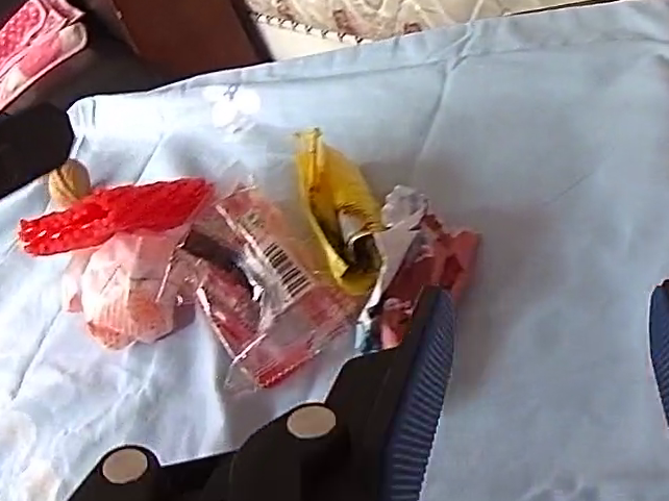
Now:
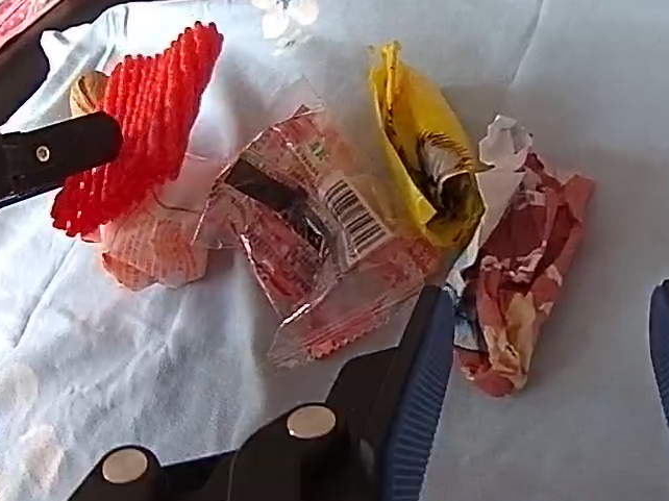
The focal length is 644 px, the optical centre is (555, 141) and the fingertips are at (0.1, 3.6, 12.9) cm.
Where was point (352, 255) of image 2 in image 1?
[286, 301]
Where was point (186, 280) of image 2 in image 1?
[158, 336]
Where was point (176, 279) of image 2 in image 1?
[150, 336]
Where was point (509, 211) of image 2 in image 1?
[407, 263]
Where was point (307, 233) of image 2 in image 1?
[249, 287]
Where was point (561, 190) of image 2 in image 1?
[449, 243]
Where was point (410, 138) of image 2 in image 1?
[329, 207]
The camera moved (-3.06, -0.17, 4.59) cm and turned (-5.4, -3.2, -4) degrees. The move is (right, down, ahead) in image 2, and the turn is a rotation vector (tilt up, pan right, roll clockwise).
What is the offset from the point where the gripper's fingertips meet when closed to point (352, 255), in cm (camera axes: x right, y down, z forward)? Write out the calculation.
In image 1: (286, 301)
Lens distortion: too large to triangulate
Depth ~ 18.2 cm
Right of the camera ~ -6.0 cm
Down from the camera ~ 3.4 cm
From the fingertips = (right, down, depth) - fingertips = (-6.0, 3.4, 18.2) - (0.1, 3.6, 12.9) = (-6.1, -0.2, 5.3) cm
If I closed now, would that point be between the fingertips? no
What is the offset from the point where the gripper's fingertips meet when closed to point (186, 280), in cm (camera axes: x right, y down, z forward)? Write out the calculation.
In image 1: (158, 336)
Lens distortion: too large to triangulate
Depth ~ 21.2 cm
Right of the camera ~ -14.1 cm
Down from the camera ~ 5.3 cm
From the fingertips = (right, down, depth) - fingertips = (-14.1, 5.3, 21.2) - (0.1, 3.6, 12.9) = (-14.2, 1.7, 8.3) cm
If I closed now, would that point be between the fingertips? no
